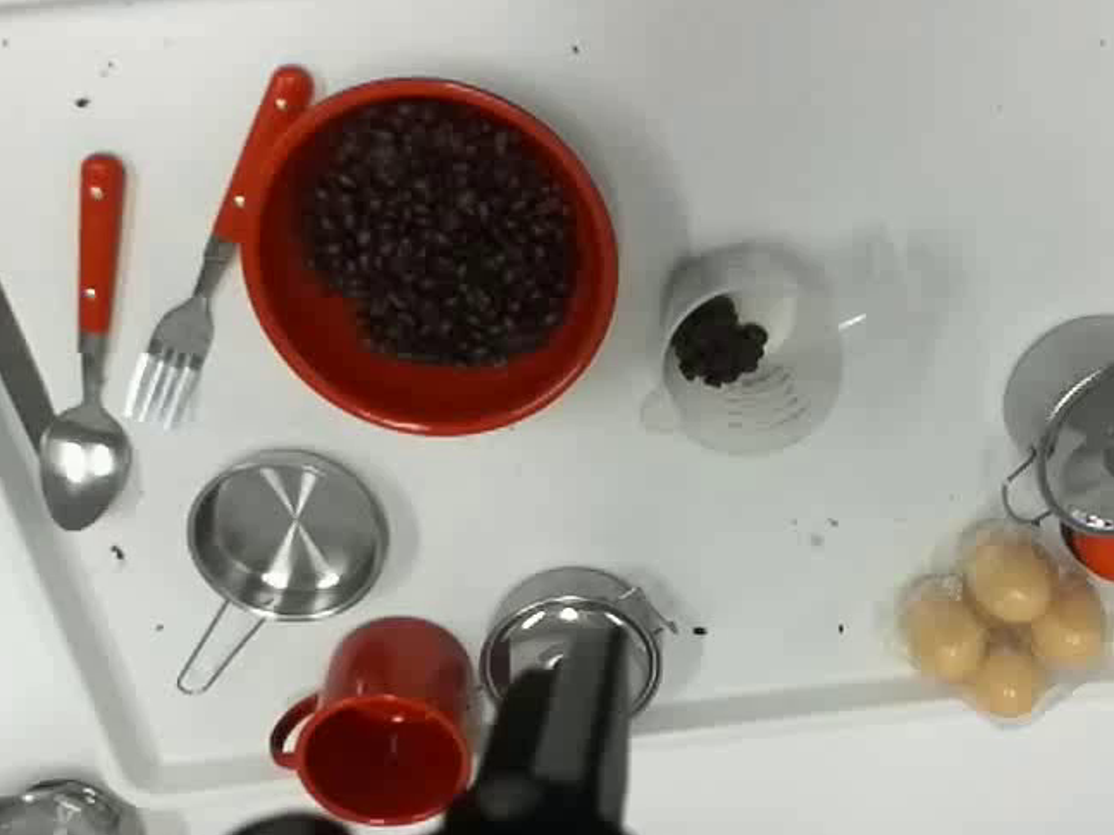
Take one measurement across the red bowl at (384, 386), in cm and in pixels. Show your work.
Real span: about 15.6 cm
Edges: (311, 113), (549, 403)
Apparent span = sqrt((549 - 311)^2 + (403 - 113)^2) = 375 px
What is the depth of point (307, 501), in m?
0.65
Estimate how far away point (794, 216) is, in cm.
59.9
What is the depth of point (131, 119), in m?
0.56
